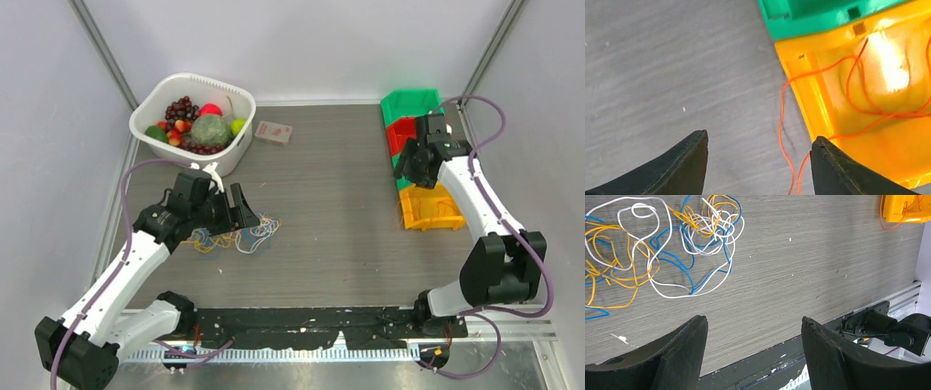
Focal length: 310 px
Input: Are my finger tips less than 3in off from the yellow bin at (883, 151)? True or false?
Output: false
